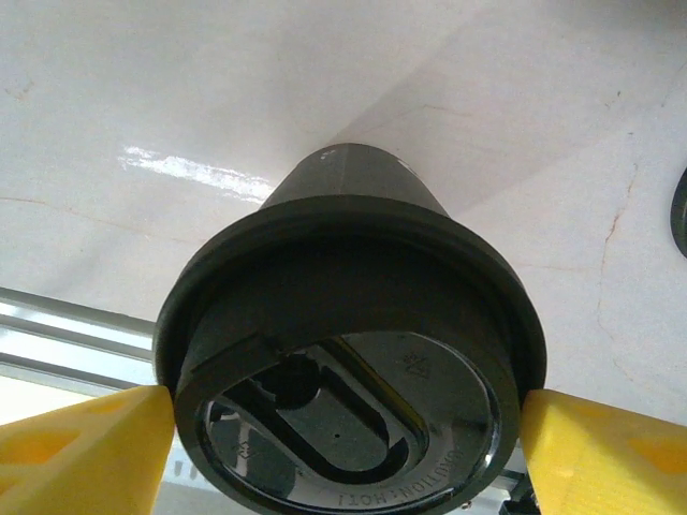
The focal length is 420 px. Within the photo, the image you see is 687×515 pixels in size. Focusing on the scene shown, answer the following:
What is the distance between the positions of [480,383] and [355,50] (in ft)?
0.44

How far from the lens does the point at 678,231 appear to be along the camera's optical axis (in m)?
0.19

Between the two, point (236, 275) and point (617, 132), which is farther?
point (617, 132)

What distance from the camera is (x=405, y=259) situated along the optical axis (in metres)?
0.08

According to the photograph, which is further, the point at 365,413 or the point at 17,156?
the point at 17,156

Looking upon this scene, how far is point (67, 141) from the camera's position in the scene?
0.18 metres

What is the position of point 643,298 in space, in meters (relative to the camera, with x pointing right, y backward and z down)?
(0.152, -0.210, 0.021)

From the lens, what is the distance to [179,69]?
0.544 ft

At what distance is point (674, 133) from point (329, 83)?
0.14 m

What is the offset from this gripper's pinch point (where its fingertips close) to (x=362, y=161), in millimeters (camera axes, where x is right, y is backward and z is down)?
(6, -46, -66)

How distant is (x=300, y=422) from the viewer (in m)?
0.08

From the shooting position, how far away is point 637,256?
0.20 metres

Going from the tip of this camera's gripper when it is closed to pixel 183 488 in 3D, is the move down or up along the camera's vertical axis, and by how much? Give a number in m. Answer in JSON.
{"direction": "down", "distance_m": 0.134}

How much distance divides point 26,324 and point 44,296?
0.089ft

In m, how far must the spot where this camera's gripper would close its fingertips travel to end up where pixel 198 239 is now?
0.14

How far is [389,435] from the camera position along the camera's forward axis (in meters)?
0.08

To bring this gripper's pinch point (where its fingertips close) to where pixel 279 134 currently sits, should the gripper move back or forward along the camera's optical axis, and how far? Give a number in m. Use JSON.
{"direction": "forward", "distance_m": 0.083}

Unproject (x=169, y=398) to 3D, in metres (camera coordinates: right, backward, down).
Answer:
(-0.038, -0.092, 0.031)

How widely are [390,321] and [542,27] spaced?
145 millimetres

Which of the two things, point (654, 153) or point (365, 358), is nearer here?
point (365, 358)

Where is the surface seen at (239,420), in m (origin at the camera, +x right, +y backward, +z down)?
(-0.020, -0.083, 0.032)

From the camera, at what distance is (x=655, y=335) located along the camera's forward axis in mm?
221

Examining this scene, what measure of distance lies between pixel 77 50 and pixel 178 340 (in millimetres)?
140

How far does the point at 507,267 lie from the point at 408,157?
4.28 inches

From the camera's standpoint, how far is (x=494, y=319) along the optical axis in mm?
83
